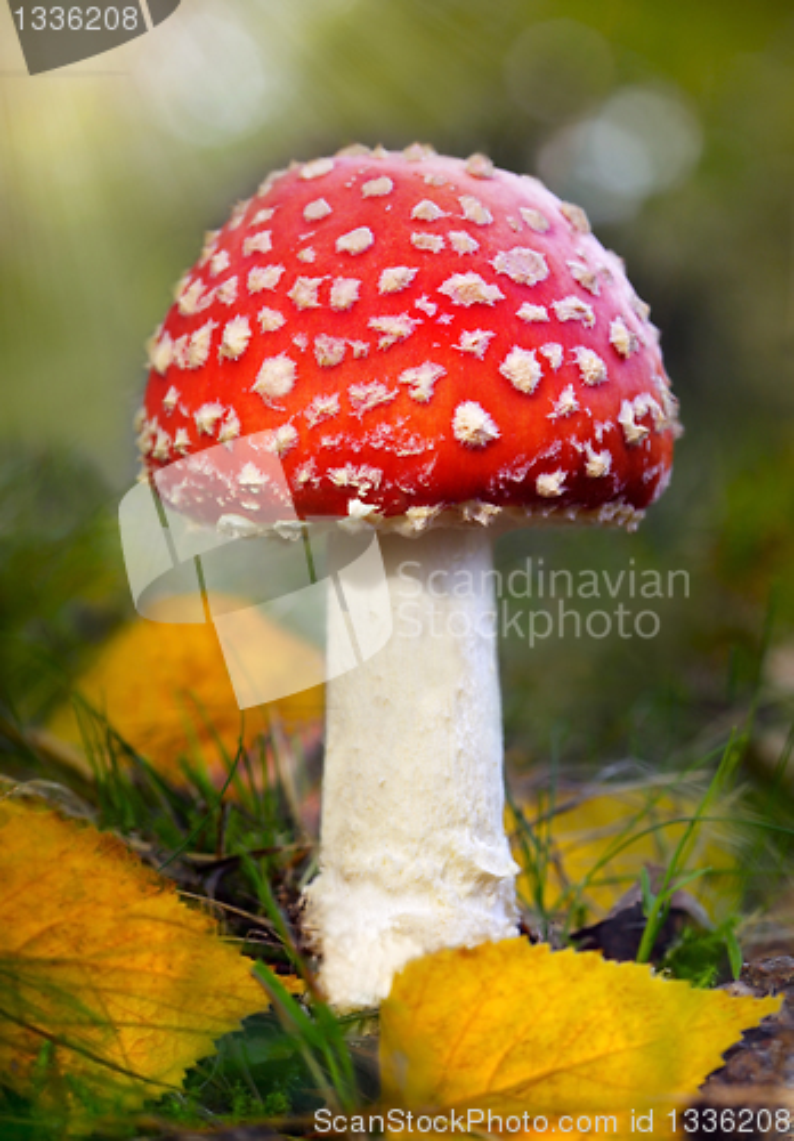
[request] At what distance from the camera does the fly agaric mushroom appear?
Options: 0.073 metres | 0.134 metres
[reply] 0.134 metres
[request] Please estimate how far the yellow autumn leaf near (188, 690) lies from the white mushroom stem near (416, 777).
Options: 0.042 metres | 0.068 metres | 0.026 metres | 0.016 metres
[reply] 0.068 metres
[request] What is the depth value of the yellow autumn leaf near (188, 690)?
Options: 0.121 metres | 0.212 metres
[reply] 0.212 metres
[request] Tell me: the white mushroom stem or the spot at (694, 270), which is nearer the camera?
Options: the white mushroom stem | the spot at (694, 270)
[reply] the white mushroom stem
